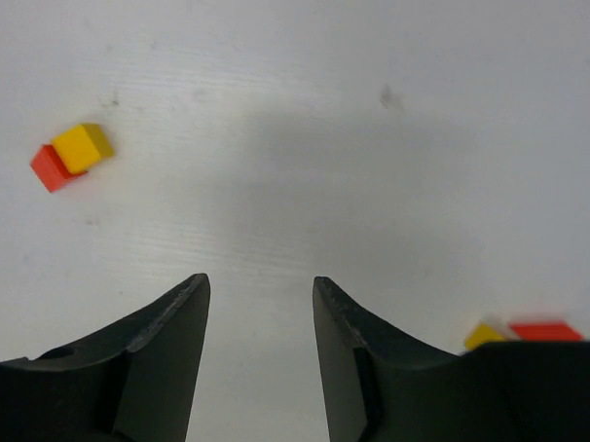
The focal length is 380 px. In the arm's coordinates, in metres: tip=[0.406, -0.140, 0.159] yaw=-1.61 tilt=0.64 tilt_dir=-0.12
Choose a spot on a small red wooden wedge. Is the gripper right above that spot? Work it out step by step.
Small red wooden wedge: at (50, 167)
Where the gripper would land: (256, 216)
Offset right in the picture ≈ -0.138 m
Offset up in the picture ≈ 0.037 m
Picture right, in the arm's axes = (cos(yaw), sin(yaw)) = (cos(-1.61), sin(-1.61)) = (-0.039, -0.999)
Picture up, in the arm's axes = (-sin(yaw), cos(yaw)) = (0.999, -0.039)
Move = offset right * picture right + offset up * picture up = -0.138 * (-0.039, -0.999) + 0.037 * (0.999, -0.039) = (0.042, 0.136) m
Target = tip + move = (0.406, -0.140) + (0.042, 0.136) = (0.448, -0.004) m
Length of the move = sqrt(0.042^2 + 0.136^2) = 0.142 m
Lined up (within 0.02 m)? 0.142 >= 0.02, so no
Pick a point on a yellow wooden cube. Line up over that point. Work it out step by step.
Yellow wooden cube: at (82, 146)
Where the gripper would land: (256, 216)
Offset right in the picture ≈ -0.113 m
Offset up in the picture ≈ 0.051 m
Picture right, in the arm's axes = (cos(yaw), sin(yaw)) = (cos(-1.61), sin(-1.61)) = (-0.039, -0.999)
Picture up, in the arm's axes = (-sin(yaw), cos(yaw)) = (0.999, -0.039)
Move = offset right * picture right + offset up * picture up = -0.113 * (-0.039, -0.999) + 0.051 * (0.999, -0.039) = (0.055, 0.111) m
Target = tip + move = (0.406, -0.140) + (0.055, 0.111) = (0.461, -0.029) m
Length of the move = sqrt(0.055^2 + 0.111^2) = 0.124 m
Already lined up (within 0.02 m)? 0.124 >= 0.02, so no
